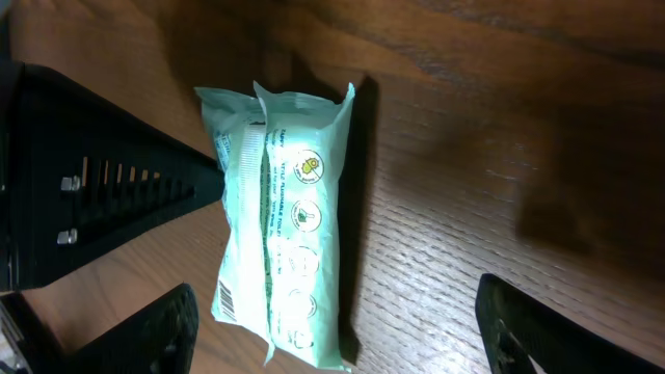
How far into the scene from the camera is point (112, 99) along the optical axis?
25.3 centimetres

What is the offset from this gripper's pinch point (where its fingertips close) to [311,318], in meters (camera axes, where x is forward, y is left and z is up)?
(0.044, 0.007, -0.020)

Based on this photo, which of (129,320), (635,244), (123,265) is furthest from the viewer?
(123,265)

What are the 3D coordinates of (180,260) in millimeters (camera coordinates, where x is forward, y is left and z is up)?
(228, 101, -51)

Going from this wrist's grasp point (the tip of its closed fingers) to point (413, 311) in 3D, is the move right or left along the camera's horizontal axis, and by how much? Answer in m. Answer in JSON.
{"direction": "right", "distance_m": 0.034}

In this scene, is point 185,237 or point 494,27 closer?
point 494,27

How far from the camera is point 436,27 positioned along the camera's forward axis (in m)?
0.117

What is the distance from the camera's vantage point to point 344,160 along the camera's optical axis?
0.144 metres

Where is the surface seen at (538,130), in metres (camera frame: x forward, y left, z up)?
(0.104, -0.065, 0.017)

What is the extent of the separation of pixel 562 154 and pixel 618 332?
2.17 inches

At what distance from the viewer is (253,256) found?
0.466 feet

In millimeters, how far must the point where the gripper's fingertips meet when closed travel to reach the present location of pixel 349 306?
62

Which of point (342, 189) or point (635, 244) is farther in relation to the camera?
point (342, 189)

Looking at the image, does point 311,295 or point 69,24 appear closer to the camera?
point 311,295

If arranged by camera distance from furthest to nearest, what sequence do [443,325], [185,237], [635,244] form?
[185,237]
[443,325]
[635,244]

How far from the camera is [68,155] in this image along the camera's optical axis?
0.353 ft

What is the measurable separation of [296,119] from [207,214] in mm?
108

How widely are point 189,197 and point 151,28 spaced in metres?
0.132

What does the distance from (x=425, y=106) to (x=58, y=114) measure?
0.121 m

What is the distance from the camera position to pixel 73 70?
286 mm

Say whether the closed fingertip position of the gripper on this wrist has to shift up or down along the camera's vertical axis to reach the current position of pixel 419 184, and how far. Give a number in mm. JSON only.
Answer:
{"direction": "up", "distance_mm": 35}

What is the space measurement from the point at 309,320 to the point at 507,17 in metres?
0.131

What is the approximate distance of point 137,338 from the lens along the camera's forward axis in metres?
0.068

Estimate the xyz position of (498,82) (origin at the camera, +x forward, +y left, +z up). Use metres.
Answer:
(0.108, -0.054, 0.033)

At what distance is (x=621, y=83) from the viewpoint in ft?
0.300

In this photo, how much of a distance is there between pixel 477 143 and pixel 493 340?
2.41 inches

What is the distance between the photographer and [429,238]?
12.7 cm
